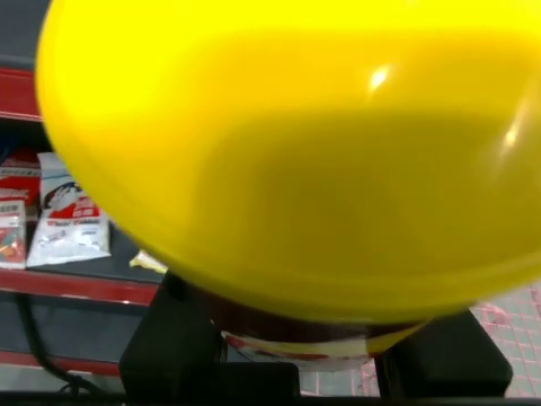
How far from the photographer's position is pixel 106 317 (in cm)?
98.0

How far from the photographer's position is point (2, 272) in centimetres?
63.1

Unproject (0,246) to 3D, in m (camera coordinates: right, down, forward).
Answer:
(-0.464, 0.075, 0.633)

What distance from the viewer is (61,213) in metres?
0.655

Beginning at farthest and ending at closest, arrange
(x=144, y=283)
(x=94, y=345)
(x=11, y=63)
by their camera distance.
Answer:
(x=94, y=345) → (x=144, y=283) → (x=11, y=63)

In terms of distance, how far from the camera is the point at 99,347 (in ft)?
3.095

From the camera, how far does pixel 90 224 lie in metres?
0.653

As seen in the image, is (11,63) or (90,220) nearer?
(11,63)

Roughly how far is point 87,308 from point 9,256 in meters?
0.404

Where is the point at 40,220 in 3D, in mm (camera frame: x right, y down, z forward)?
(-408, 31, 653)

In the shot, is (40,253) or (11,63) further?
(40,253)

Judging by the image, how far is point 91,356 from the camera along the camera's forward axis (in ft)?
3.056

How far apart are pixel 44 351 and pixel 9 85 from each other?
85.7cm

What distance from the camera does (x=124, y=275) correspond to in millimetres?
638

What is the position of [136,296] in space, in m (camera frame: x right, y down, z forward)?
(-0.233, 0.162, 0.648)

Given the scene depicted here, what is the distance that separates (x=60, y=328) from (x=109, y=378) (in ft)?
0.597

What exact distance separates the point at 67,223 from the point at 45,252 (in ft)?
0.190

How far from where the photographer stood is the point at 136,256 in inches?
25.41

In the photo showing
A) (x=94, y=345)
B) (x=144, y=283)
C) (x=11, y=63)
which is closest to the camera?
(x=11, y=63)

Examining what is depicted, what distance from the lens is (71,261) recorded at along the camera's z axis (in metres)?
0.644

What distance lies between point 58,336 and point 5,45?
0.858 m

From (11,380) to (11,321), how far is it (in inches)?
5.76
